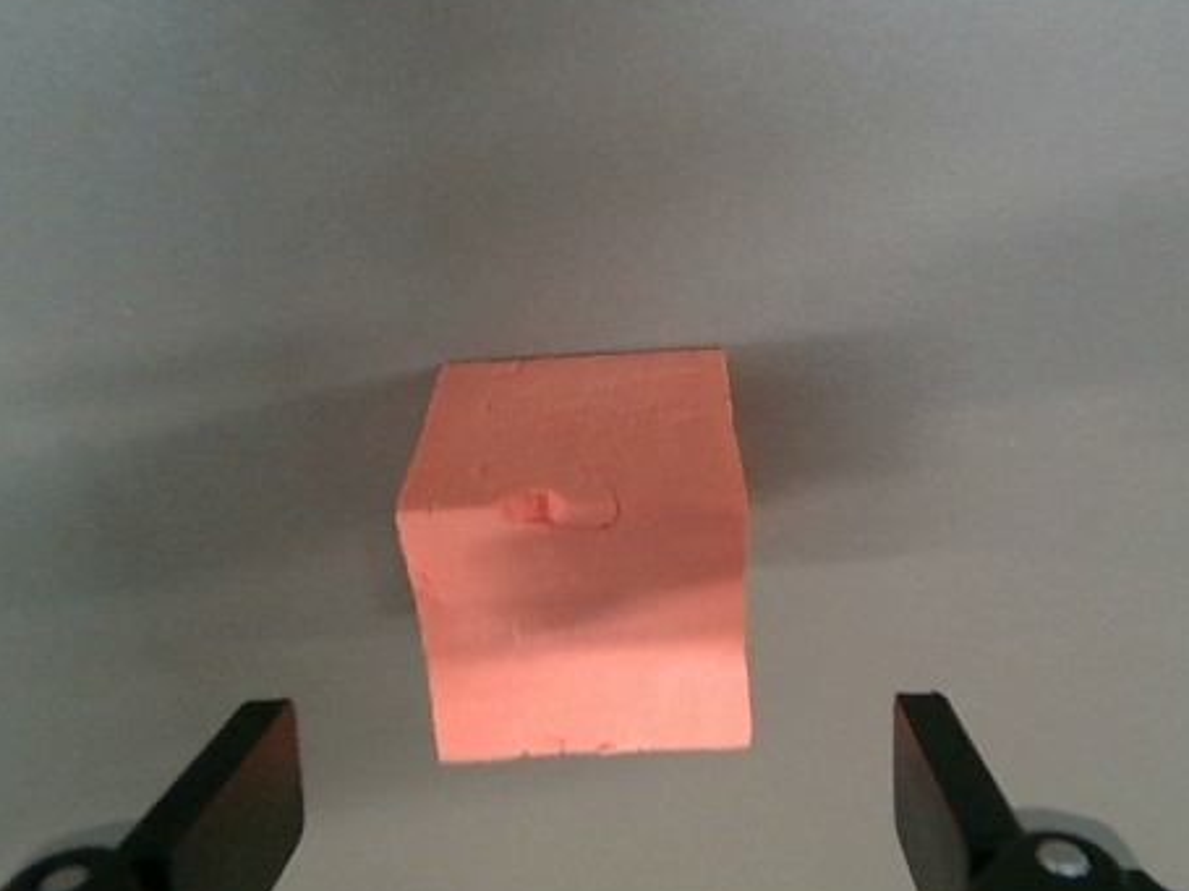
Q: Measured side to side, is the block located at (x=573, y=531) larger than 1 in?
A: Yes.
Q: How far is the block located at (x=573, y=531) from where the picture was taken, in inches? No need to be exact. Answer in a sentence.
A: The block located at (x=573, y=531) sits about 7 in away.
